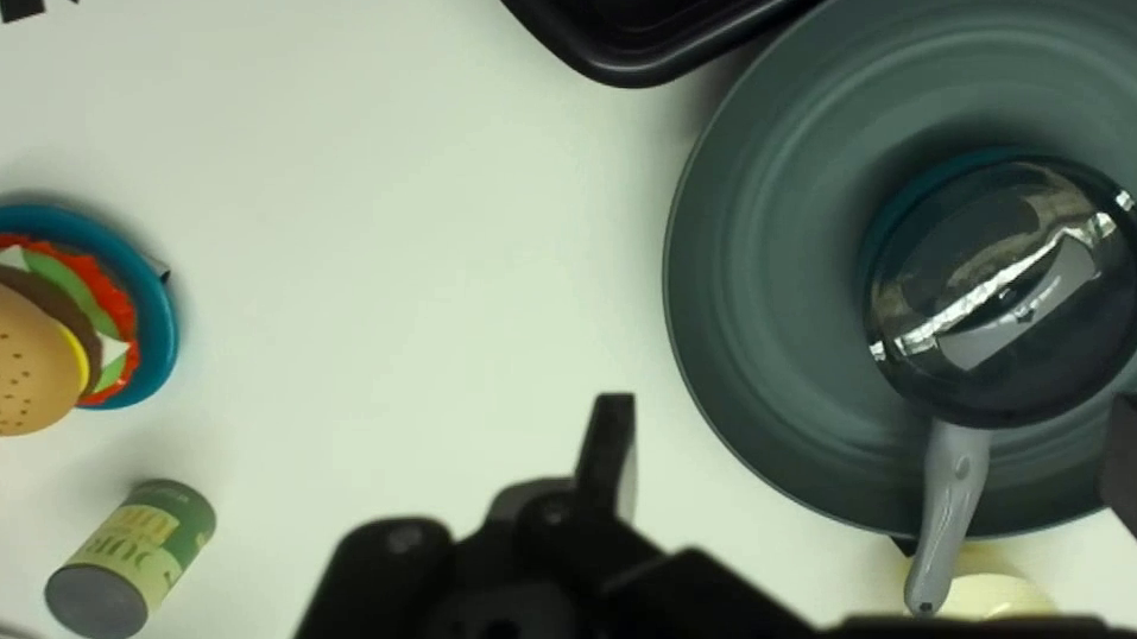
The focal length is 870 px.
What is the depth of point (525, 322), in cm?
38.9
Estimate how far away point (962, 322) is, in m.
0.330
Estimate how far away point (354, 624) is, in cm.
9.4
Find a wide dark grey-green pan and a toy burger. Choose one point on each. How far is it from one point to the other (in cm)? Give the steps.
Wide dark grey-green pan: at (1060, 48), depth ≈ 32.9 cm
Toy burger: at (52, 305), depth ≈ 34.6 cm
Gap across the image ≈ 40.4 cm
Depth gap = 34.6 − 32.9 = 1.7 cm
Straight-line distance = √(gap across the image² + depth gap²) = √(40.4² + 1.7²) = 40.4 cm
